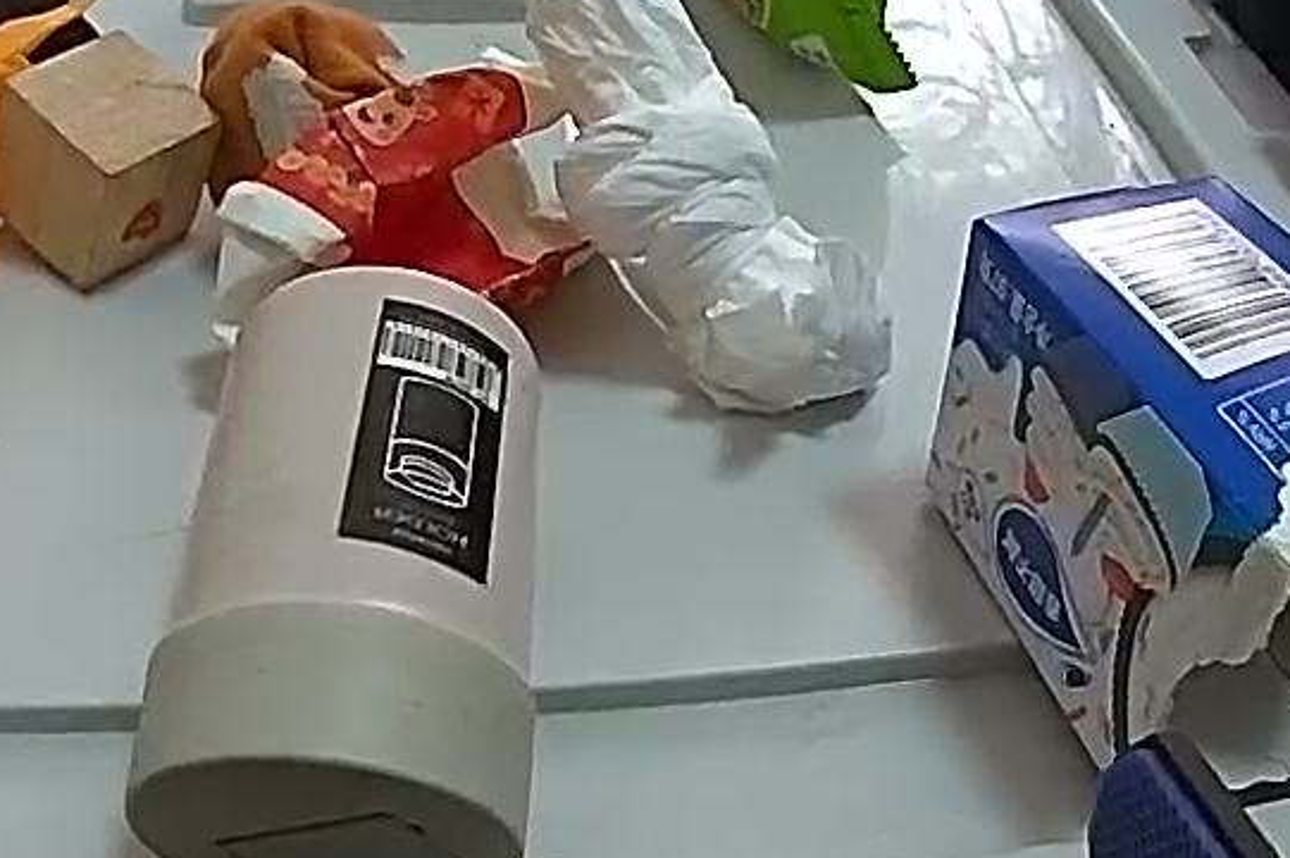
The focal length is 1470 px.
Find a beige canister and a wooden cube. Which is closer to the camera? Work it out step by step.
Beige canister: at (358, 575), depth ~ 17.1 cm
Wooden cube: at (108, 146), depth ~ 28.8 cm
Compare the depths: 17.1 < 28.8
Closer: beige canister
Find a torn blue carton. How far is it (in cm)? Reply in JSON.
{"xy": [1179, 454], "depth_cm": 17.0}
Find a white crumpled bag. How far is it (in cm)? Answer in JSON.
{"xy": [711, 215], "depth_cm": 25.1}
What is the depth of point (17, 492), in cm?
25.6
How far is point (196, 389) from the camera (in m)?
0.276
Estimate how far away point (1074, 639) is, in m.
0.198
